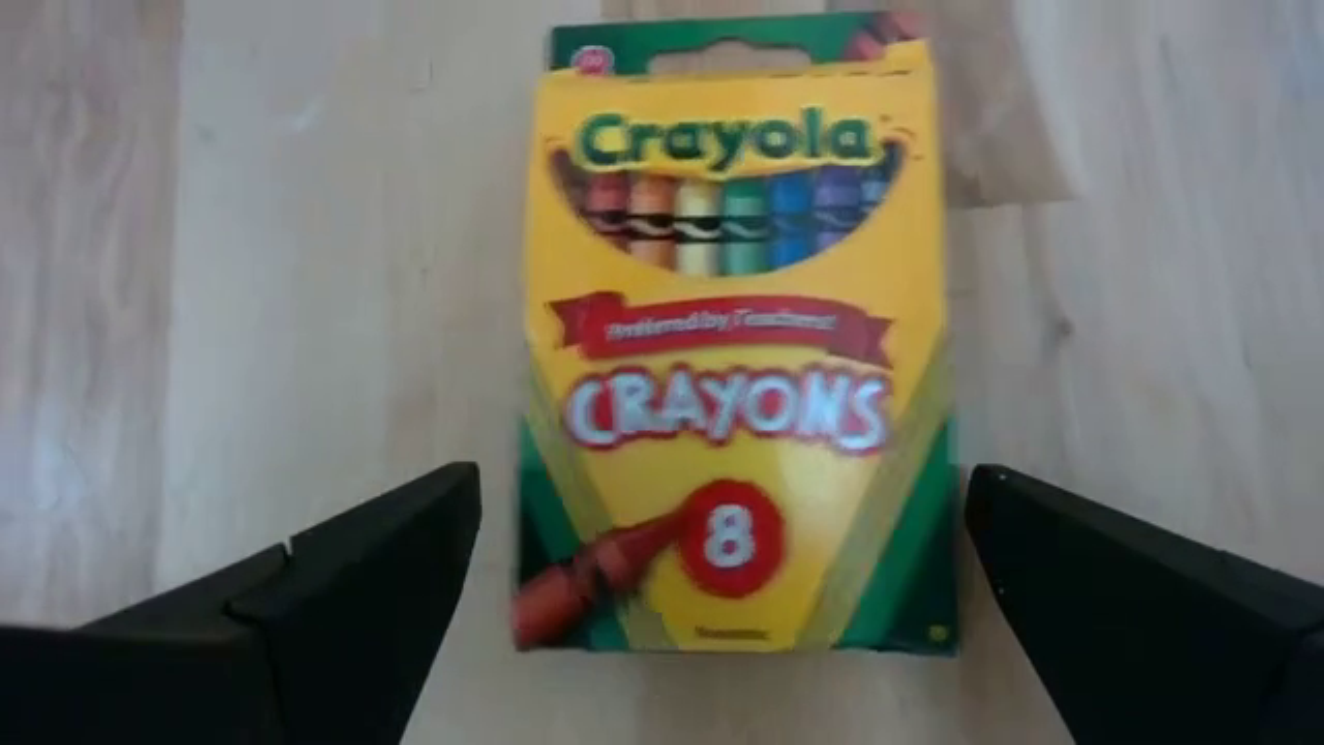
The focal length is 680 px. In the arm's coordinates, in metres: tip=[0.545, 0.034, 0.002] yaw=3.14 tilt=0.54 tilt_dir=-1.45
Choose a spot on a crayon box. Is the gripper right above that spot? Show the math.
Crayon box: pixel (737, 499)
Going straight down, the gripper lands at: (728, 490)
Offset right in the picture ≈ 0.001 m
Offset up in the picture ≈ -0.002 m
Picture right, in the arm's axes = (cos(yaw), sin(yaw)) = (cos(3.14), sin(3.14)) = (-1.000, 0.002)
Picture up, in the arm's axes = (-sin(yaw), cos(yaw)) = (-0.002, -1.000)
Move = offset right × picture right + offset up × picture up = 0.001 × (-1.000, 0.002) + (-0.002) × (-0.002, -1.000) = (-0.001, 0.002) m
New position = tip + move = (0.545, 0.034) + (-0.001, 0.002) = (0.544, 0.036) m
Distance to move = √((-0.001)² + 0.002²) = 0.002 m
Lined up (within 0.02 m)? 0.002 < 0.02, so yes
